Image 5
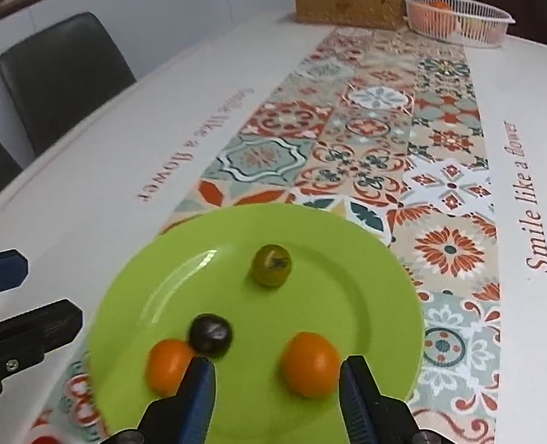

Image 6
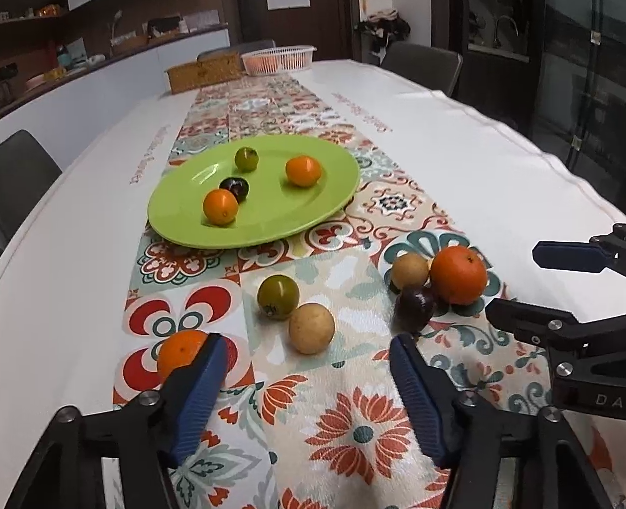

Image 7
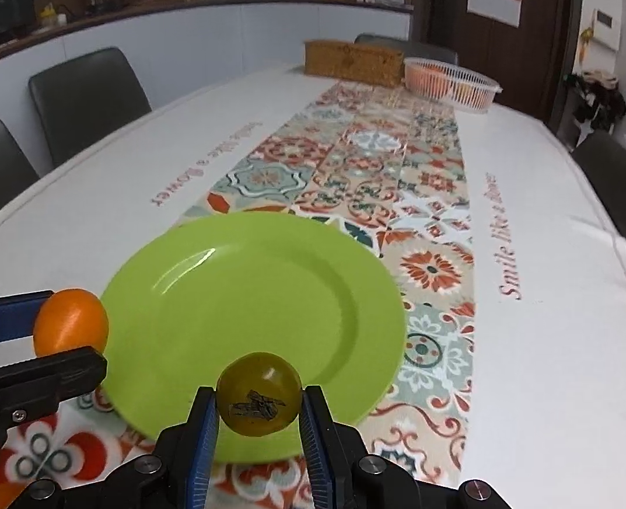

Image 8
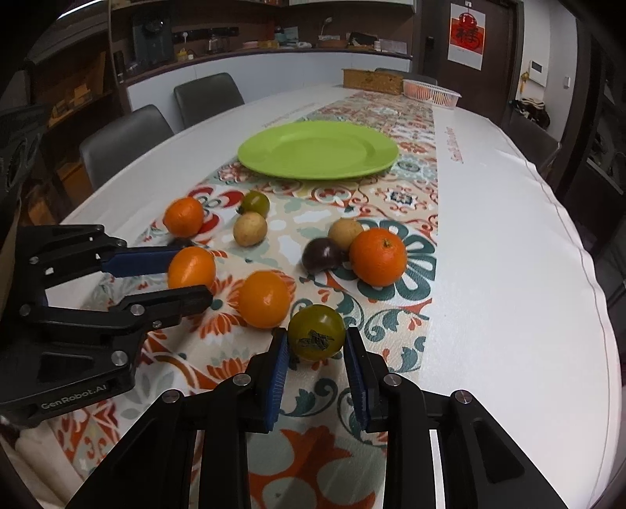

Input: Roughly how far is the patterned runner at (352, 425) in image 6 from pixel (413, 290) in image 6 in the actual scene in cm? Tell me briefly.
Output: It's about 8.6 cm.
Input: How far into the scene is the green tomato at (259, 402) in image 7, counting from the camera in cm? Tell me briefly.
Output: That's 9.9 cm.
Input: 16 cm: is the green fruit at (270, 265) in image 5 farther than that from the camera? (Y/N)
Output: Y
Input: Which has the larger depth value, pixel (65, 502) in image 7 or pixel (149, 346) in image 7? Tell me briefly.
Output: Pixel (149, 346) in image 7.
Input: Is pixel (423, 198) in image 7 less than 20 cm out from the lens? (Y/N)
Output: N
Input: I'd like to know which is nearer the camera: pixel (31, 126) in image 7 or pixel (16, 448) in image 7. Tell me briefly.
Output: Pixel (16, 448) in image 7 is closer to the camera.
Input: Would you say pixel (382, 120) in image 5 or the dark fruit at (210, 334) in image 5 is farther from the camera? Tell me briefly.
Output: Pixel (382, 120) in image 5, I'd say.
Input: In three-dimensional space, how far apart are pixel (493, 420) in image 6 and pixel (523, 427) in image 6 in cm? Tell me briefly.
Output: My estimate is 1.2 cm.
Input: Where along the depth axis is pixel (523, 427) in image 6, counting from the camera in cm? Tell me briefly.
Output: About 6.0 cm.
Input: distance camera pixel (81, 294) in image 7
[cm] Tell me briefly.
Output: The camera is 11.6 cm from pixel (81, 294) in image 7.
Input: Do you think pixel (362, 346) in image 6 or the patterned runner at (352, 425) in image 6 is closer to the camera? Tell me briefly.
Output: The patterned runner at (352, 425) in image 6 is closer.
